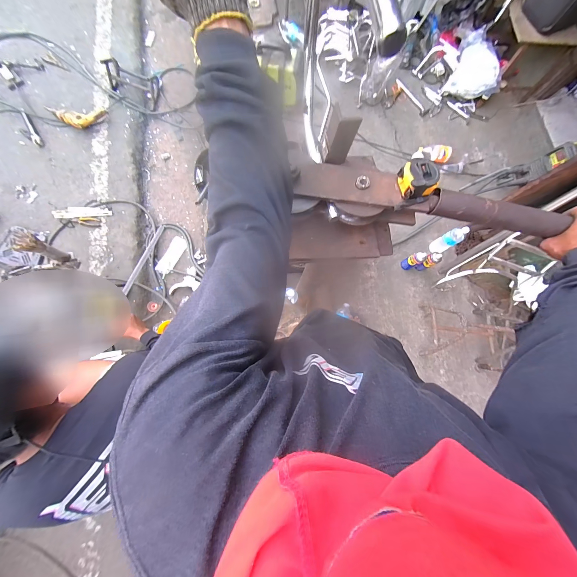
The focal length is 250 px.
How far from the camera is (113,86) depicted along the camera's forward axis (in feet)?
5.10

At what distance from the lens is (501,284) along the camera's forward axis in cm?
133.1

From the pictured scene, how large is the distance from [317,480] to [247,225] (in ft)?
0.75

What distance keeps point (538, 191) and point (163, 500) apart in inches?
58.93

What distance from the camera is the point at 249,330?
21.7 centimetres

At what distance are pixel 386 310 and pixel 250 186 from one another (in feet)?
4.16

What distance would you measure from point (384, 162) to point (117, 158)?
162.6 cm

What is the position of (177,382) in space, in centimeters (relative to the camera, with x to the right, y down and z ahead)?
(-7.8, 6.6, 17.2)

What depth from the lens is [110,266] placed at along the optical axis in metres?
1.33

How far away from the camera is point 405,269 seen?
1.40 meters

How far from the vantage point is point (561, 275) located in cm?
38.6

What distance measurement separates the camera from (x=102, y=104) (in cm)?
154.9

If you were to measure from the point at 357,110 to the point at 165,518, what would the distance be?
2020 mm

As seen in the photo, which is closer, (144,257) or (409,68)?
(144,257)

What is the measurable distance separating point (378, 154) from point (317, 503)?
1.77m

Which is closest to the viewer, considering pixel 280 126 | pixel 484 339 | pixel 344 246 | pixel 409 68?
pixel 280 126

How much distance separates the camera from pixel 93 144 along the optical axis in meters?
1.50

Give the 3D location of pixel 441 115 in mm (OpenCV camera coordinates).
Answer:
(1060, -1193, 1699)

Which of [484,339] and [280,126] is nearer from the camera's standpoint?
[280,126]

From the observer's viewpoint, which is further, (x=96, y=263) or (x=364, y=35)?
(x=364, y=35)

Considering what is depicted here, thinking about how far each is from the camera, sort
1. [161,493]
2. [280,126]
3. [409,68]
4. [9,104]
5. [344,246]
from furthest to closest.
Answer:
[409,68], [9,104], [344,246], [280,126], [161,493]

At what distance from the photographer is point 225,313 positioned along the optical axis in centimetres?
20.8

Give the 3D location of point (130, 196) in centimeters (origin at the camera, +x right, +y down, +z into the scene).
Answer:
(-93.7, -54.3, 145.4)
